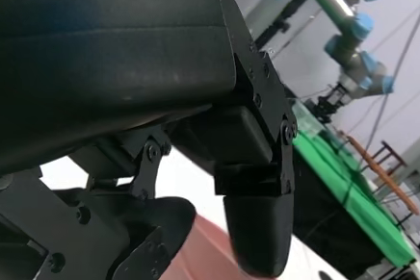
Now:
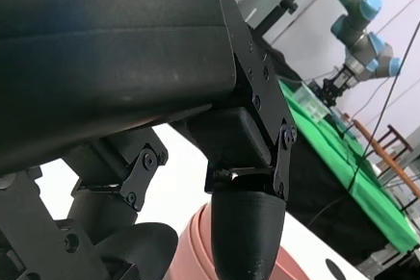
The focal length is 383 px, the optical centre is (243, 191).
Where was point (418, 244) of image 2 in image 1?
[414, 259]
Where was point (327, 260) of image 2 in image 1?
[320, 272]
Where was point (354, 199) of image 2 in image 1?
[349, 213]
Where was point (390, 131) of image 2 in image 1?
[384, 147]
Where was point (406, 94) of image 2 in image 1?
[400, 112]
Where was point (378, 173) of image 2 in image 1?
[373, 189]
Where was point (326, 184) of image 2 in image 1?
[320, 198]
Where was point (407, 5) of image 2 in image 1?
[399, 26]
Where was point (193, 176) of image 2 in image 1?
[185, 187]
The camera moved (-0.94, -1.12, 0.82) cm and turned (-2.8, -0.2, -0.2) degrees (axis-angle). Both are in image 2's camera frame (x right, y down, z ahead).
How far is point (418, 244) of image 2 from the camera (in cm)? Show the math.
In image 1: (414, 259)
Lens distortion: small
Corrected for the turn = (414, 259) rotated by (2.8, 0.2, 0.2) degrees = (414, 241)
Disparity in x = 414 - 418 = -4 px, too small to triangulate
Estimated depth: about 119.9 cm
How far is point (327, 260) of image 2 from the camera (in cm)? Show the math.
In image 1: (320, 272)
Lens distortion: small
Corrected for the turn = (320, 272) rotated by (2.8, 0.2, 0.2) degrees = (320, 253)
Disparity in x = 320 - 327 = -7 px, too small to triangulate
Estimated depth: about 70.3 cm
